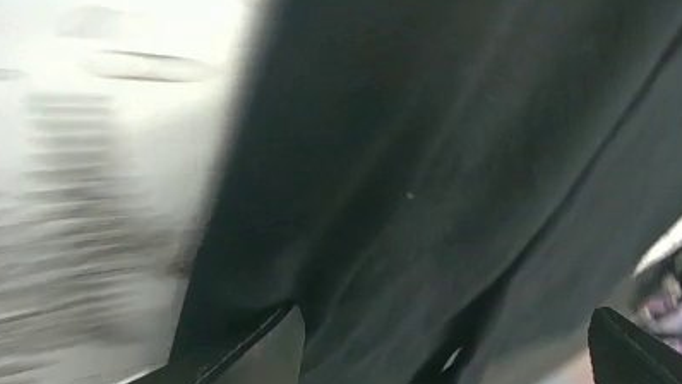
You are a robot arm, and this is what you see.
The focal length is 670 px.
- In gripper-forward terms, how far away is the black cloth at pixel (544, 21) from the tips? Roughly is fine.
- 1 inch
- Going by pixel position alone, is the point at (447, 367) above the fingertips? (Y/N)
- N
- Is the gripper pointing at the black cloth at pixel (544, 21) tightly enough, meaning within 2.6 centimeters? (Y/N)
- N
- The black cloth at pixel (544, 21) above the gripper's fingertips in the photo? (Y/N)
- Y
